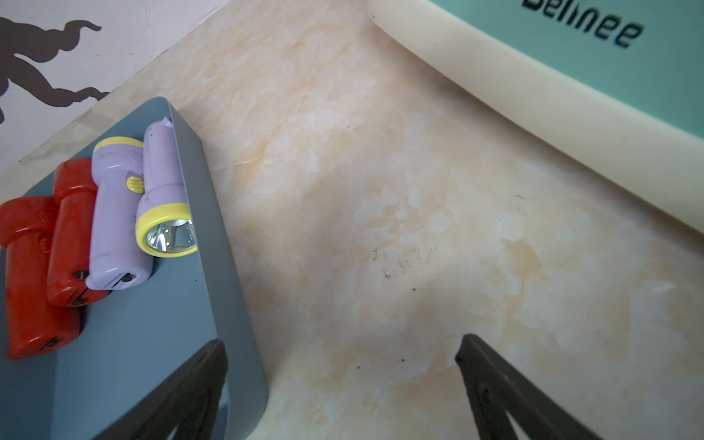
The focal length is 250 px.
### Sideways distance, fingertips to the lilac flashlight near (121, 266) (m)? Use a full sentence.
With respect to the gripper tips, the lateral displacement of the lilac flashlight near (121, 266) is 0.164 m to the left.

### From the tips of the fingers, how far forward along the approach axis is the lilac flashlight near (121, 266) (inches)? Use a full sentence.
To be level with the lilac flashlight near (121, 266), the gripper must still advance 3.2 in.

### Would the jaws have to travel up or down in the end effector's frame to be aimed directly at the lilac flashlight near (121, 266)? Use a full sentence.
To aim directly at the lilac flashlight near (121, 266), the end effector must shift, in its own frame, down.

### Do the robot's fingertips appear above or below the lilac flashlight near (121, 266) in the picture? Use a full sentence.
The robot's fingertips appear below the lilac flashlight near (121, 266) in the picture.

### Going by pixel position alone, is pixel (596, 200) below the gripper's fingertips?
No.

